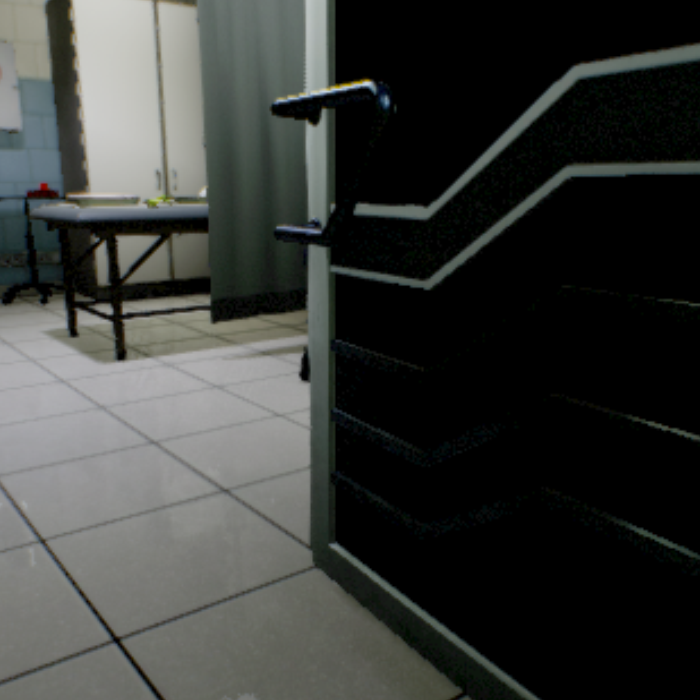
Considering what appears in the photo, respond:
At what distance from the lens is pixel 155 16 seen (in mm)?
5365

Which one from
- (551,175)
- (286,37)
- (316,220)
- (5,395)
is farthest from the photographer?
(286,37)

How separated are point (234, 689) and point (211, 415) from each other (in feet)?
5.14

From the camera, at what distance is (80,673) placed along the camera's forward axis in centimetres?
124

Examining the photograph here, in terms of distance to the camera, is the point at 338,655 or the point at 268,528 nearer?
the point at 338,655

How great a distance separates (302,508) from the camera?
6.28ft

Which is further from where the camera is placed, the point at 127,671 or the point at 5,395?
the point at 5,395

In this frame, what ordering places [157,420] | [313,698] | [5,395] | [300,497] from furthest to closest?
1. [5,395]
2. [157,420]
3. [300,497]
4. [313,698]

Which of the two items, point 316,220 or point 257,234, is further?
point 257,234

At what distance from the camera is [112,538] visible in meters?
1.74

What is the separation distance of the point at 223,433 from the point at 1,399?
3.44 feet

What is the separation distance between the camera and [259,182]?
11.9 ft

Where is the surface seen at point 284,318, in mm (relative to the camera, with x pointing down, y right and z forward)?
(-188, -438, 4737)

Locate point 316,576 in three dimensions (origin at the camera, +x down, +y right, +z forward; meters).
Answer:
(0.51, -0.08, 1.57)

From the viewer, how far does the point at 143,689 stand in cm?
120

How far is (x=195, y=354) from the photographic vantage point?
3.70 m

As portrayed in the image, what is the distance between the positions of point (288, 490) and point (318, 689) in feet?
2.79

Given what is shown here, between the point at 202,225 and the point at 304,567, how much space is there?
96.5 inches

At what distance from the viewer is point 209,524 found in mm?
1818

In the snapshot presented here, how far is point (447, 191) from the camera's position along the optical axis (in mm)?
1100

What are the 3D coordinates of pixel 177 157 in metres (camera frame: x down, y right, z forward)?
(-1.46, -1.34, 5.64)

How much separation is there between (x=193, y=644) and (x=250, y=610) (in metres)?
0.15

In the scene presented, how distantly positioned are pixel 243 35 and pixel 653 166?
2.99 metres
